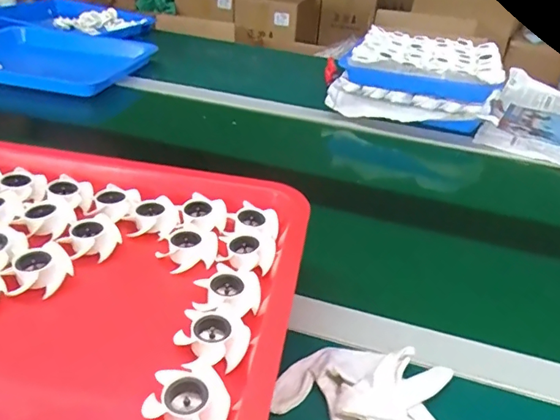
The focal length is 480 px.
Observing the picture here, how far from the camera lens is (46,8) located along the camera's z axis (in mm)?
1145

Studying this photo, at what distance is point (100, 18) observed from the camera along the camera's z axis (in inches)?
45.11

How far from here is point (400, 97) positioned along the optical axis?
2.557 feet

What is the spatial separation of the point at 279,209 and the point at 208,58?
752 mm

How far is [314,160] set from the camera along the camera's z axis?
2.877 ft

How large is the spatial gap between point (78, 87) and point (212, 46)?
0.360m

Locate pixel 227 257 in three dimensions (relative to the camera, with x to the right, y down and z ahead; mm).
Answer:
(-39, 35, 358)

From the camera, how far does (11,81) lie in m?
0.772

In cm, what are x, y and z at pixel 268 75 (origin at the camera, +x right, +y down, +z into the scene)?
(-2.7, -30.3, 109.0)

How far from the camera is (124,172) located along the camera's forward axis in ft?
1.391

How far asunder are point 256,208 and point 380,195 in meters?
0.308

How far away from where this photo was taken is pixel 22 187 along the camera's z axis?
0.402m

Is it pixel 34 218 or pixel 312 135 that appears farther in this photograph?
pixel 312 135

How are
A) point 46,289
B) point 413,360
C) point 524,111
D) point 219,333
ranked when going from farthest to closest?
point 524,111 → point 413,360 → point 46,289 → point 219,333

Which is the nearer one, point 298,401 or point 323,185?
point 298,401

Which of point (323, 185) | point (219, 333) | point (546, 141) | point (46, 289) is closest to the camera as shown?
point (219, 333)

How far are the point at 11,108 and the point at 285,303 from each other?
0.636 metres

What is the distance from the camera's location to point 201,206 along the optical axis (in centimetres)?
40.2

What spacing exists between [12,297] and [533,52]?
249.3 centimetres

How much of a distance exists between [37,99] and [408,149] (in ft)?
1.983

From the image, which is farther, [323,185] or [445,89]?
[445,89]

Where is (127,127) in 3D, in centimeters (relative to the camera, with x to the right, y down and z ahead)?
(-25.7, -13.8, 81.1)

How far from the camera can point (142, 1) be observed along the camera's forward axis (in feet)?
8.437
